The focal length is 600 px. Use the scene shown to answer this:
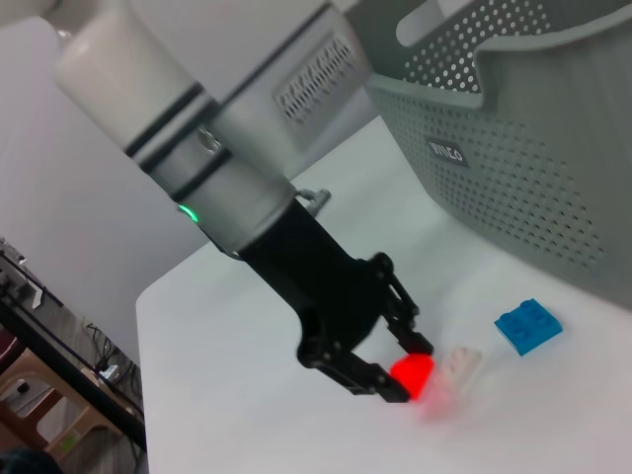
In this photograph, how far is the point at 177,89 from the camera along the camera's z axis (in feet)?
0.978

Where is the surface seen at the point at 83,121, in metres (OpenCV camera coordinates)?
(-0.297, -0.148, 0.752)

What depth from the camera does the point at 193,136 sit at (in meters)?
0.304

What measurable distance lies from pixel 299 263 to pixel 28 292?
3814 millimetres

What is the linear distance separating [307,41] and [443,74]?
1.039ft

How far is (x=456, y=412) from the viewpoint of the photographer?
1.247 ft

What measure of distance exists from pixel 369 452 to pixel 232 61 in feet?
1.828

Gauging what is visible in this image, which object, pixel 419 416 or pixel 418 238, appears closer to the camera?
pixel 419 416

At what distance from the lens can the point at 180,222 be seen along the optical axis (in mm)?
838

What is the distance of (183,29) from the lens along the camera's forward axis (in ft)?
2.454

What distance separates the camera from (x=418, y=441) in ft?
1.245

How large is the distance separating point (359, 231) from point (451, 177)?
0.184 m

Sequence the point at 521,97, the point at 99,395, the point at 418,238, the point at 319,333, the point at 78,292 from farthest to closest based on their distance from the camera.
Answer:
the point at 99,395 → the point at 78,292 → the point at 418,238 → the point at 319,333 → the point at 521,97

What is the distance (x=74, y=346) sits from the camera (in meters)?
2.710

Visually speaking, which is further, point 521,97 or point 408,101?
point 408,101

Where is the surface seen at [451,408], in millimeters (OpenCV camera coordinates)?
(83, 108, 385)

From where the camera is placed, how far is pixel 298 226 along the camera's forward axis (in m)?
0.335

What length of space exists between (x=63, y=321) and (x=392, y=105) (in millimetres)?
2955

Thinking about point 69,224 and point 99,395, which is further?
point 99,395

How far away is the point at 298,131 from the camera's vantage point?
319 millimetres

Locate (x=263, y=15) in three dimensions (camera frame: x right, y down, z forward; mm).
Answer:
(-76, -290, 776)

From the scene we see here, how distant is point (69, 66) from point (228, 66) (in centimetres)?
51.9

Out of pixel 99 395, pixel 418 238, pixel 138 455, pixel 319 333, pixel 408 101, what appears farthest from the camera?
pixel 138 455
